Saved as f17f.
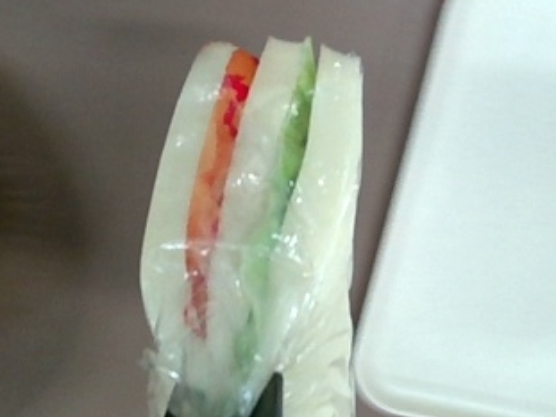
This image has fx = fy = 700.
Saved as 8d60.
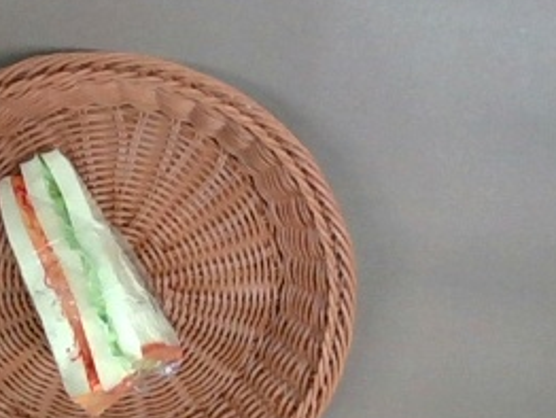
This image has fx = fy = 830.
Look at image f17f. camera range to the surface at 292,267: 15.1cm
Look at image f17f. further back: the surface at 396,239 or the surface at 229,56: the surface at 396,239
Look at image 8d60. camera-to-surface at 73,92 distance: 46.1cm
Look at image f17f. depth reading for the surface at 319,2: 34.5cm
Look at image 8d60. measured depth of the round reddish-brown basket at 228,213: 51.2cm
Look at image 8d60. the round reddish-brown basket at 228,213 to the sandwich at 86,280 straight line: 11.3cm
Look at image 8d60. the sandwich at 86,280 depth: 43.1cm
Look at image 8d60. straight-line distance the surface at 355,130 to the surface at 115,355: 21.1cm
